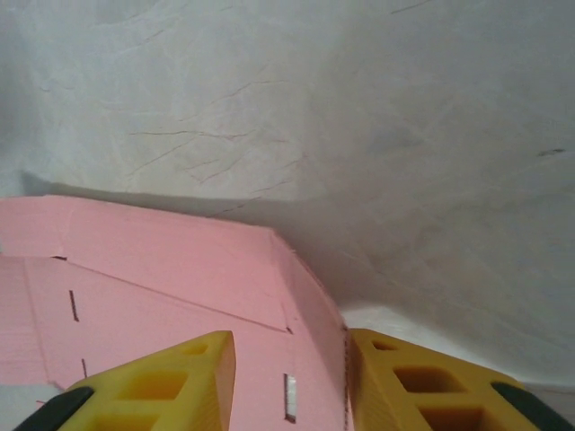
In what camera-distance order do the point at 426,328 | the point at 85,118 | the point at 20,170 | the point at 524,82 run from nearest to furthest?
the point at 524,82 < the point at 426,328 < the point at 85,118 < the point at 20,170

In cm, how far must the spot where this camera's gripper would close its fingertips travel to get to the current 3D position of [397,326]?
3.3

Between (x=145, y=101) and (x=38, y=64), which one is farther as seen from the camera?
(x=38, y=64)

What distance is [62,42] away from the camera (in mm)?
159

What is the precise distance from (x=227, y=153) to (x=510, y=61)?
83mm

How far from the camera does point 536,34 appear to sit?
0.072 m

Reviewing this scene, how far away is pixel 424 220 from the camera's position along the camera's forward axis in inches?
3.61

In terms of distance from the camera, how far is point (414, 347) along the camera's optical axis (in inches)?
3.04

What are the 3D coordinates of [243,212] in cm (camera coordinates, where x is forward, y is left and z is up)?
(12.3, 1.4, 0.2)

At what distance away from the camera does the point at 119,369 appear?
2.78 inches

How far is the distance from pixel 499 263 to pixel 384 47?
0.060 metres

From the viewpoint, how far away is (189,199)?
136 millimetres

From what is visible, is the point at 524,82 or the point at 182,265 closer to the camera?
the point at 524,82

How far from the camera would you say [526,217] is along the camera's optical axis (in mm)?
80

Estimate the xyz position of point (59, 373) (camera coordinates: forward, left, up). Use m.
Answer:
(0.235, 0.150, -0.105)

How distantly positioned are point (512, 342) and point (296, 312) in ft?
0.201

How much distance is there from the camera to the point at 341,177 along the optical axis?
101 mm

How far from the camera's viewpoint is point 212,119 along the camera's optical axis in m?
0.122

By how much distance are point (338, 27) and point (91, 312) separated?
18.6cm

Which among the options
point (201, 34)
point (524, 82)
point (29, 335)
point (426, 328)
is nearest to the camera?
point (524, 82)

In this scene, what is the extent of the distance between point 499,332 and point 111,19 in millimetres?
171

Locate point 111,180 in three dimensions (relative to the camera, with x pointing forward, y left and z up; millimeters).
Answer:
(161, 78, 16)

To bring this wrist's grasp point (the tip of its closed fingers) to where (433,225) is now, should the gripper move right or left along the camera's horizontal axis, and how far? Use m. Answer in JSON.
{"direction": "right", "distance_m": 0.037}

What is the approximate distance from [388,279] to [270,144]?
0.054 metres

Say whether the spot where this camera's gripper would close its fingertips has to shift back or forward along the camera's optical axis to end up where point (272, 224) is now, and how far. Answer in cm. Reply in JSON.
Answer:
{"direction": "forward", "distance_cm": 2.5}

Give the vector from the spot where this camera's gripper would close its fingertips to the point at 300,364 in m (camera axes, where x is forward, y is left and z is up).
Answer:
(0.030, -0.004, -0.016)

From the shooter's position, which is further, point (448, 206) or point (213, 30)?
point (213, 30)
